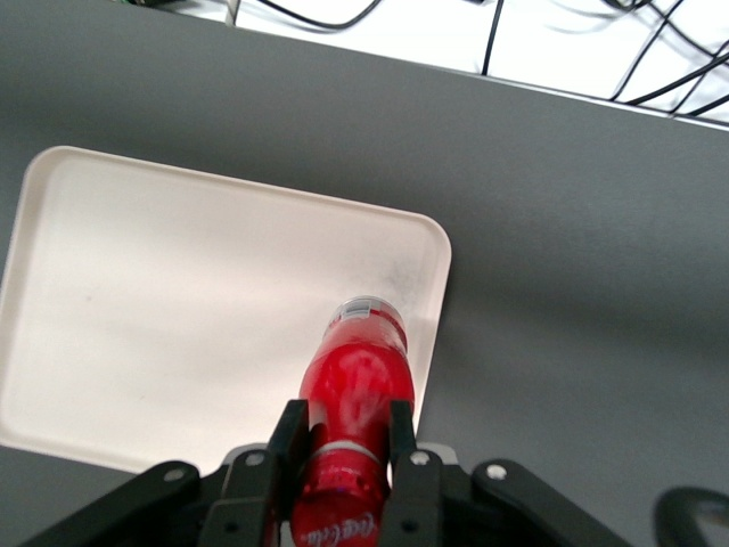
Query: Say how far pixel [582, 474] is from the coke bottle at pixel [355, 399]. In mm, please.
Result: 325
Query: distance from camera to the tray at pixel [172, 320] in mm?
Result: 386
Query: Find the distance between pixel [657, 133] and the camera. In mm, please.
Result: 386
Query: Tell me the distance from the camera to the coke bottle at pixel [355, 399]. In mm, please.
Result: 157
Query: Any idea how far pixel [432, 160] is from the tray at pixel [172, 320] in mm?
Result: 269
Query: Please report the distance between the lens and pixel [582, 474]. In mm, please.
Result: 383
